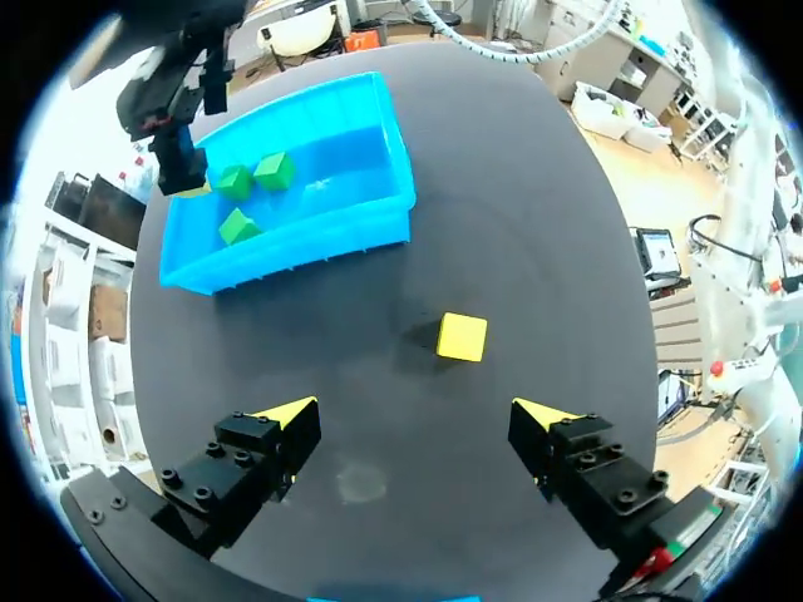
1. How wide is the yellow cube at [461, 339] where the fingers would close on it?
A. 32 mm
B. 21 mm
A. 32 mm
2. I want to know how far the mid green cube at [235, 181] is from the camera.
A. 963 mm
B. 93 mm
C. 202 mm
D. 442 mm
C. 202 mm
